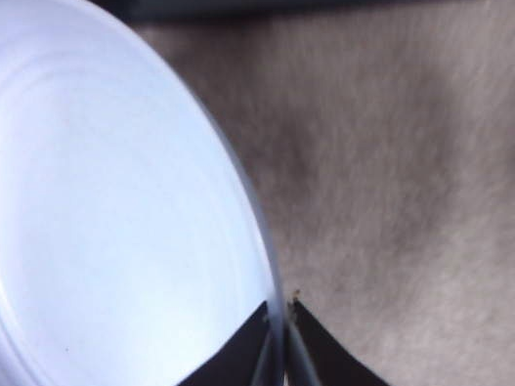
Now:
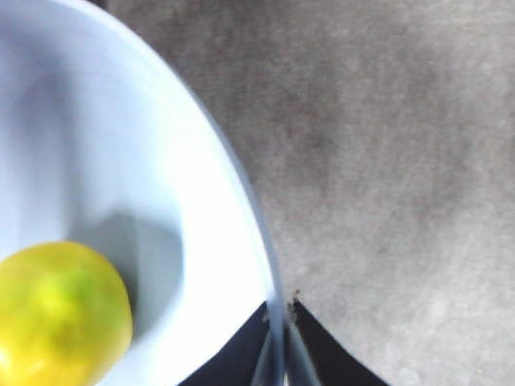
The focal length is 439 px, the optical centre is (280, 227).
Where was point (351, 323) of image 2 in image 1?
hidden
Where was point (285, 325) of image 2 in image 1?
on the gripper
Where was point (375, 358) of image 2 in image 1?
hidden
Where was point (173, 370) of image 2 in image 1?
out of view
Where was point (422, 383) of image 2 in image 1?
out of view
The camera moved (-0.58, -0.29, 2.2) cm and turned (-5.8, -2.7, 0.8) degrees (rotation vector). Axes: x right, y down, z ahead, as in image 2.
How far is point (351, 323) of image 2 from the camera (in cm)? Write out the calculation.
Match in image 1: hidden, so can't triangulate
Estimated depth ≈ 20.8 cm
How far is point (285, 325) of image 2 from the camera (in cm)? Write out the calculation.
Match in image 1: it moves with the camera, so can't triangulate
Estimated depth ≈ 11.4 cm
